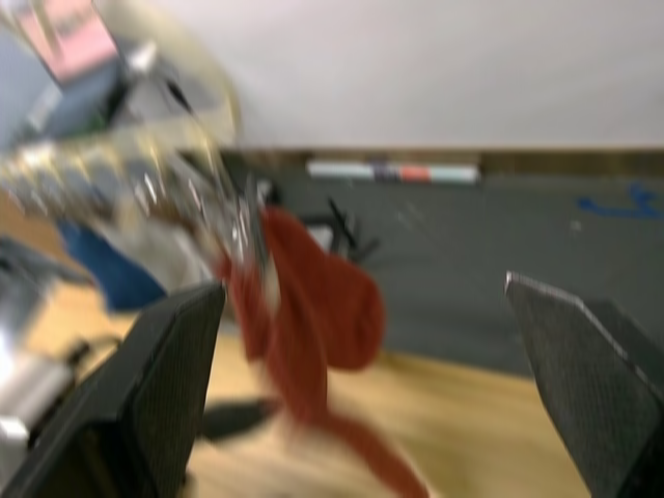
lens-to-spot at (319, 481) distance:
33 cm
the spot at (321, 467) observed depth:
34 cm
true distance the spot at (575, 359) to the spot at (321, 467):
31 cm
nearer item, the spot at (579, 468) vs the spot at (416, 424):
the spot at (579, 468)
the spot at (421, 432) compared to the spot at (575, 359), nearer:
the spot at (575, 359)
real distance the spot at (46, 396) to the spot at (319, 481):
23 cm
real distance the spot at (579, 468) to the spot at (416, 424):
27 cm
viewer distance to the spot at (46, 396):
18 cm
